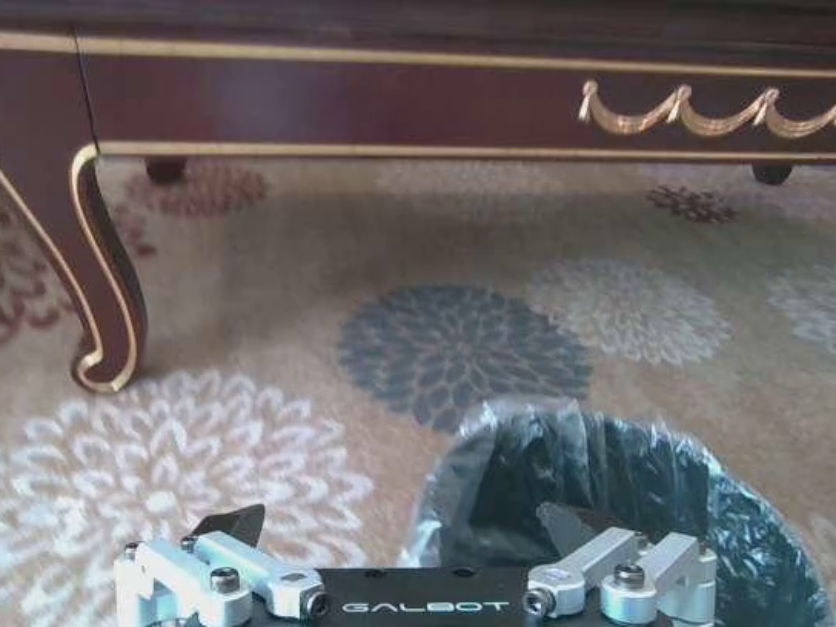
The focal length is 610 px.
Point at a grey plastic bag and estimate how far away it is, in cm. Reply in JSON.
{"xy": [523, 454], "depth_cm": 41.2}
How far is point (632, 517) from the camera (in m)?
0.429
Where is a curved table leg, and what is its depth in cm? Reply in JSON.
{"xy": [14, 83], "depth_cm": 54.3}
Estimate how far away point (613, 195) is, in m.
1.430
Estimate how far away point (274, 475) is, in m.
0.692
